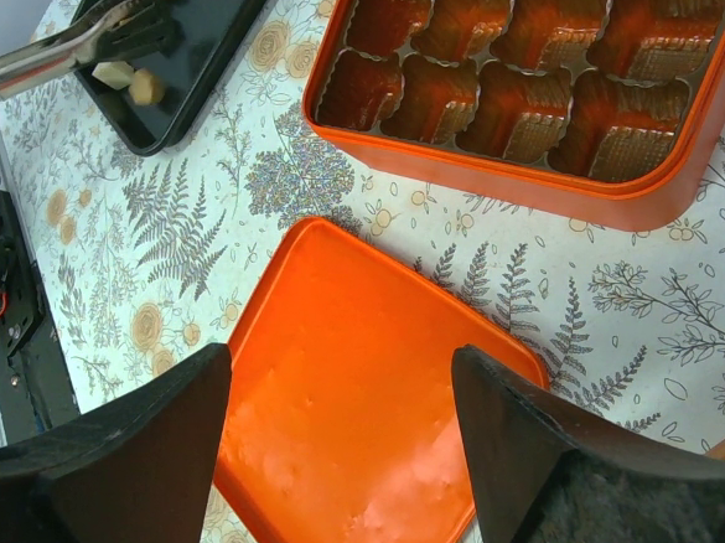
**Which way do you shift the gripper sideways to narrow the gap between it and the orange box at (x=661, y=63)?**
right

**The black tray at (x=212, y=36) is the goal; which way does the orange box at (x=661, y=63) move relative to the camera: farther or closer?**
farther

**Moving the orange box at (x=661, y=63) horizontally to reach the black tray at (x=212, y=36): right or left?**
left

